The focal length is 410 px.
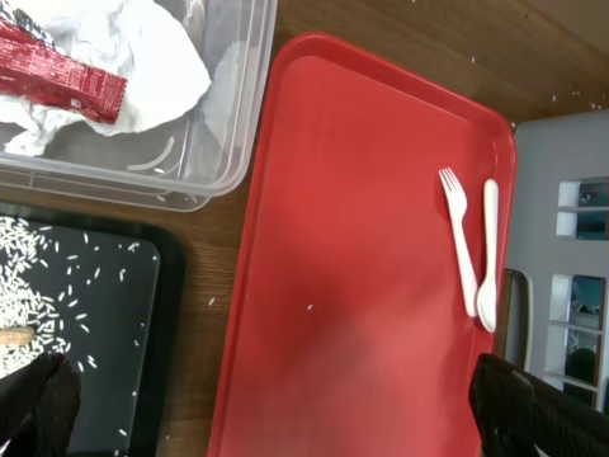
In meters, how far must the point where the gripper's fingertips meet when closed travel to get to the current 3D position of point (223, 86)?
0.201

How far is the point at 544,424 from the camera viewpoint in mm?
72

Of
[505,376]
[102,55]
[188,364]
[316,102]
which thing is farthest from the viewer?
[316,102]

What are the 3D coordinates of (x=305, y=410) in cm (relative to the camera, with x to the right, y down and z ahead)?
(0.0, 15.3, 34.5)

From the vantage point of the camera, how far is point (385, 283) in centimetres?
38.7

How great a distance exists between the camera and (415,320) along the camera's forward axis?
40.6cm

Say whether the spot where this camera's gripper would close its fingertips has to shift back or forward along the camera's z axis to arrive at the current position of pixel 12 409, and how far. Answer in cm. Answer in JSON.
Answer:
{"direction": "back", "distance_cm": 2.5}

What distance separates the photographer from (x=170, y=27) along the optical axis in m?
0.266

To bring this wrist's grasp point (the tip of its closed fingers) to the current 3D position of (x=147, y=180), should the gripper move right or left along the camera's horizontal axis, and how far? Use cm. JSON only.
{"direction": "left", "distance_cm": 6.9}

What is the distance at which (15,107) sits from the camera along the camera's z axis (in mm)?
215

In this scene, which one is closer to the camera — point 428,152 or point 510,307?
point 428,152

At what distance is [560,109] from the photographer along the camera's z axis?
0.530 metres

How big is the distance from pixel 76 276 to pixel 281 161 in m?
0.172

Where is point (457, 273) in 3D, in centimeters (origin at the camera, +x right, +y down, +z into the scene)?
(15.6, 4.6, 43.5)

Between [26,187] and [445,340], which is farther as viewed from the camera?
[445,340]

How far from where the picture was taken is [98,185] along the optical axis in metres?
0.264

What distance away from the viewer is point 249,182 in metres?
0.320

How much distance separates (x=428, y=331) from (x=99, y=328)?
0.301 m

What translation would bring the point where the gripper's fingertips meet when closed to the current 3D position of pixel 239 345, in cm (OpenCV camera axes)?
(-4.3, 5.7, 22.1)

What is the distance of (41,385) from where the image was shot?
0.254ft

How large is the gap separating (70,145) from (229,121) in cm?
12.0

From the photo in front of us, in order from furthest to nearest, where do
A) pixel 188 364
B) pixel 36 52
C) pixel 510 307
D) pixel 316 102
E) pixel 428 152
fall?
pixel 510 307 → pixel 428 152 → pixel 316 102 → pixel 188 364 → pixel 36 52

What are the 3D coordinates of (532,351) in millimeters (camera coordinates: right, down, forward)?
(235, 127, 441)

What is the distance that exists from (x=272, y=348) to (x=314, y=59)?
0.794 feet

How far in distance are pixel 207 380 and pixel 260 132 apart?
7.62 inches
